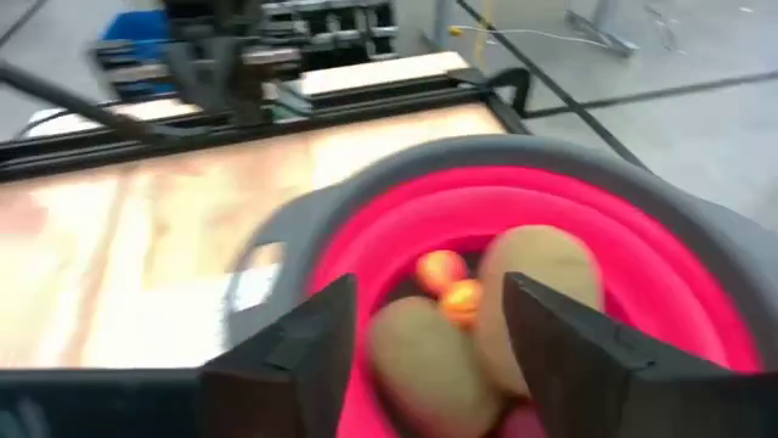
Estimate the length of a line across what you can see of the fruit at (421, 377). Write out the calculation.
Physical span ≈ 4.3 cm
Opposite edges: (390, 398), (472, 346)
Apparent span = √((472 - 390)² + (398 - 346)²) = 97 px
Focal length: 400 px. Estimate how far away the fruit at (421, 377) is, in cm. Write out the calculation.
Depth = focal length · physical span / apparent span = 400 · 4.3 / 97 = 17.7 cm
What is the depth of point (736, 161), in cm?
179.1
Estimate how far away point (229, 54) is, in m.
0.359
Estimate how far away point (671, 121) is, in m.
2.028
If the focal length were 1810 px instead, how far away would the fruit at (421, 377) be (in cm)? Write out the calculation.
Depth = focal length · physical span / apparent span = 1810 · 4.3 / 97 = 80.2 cm
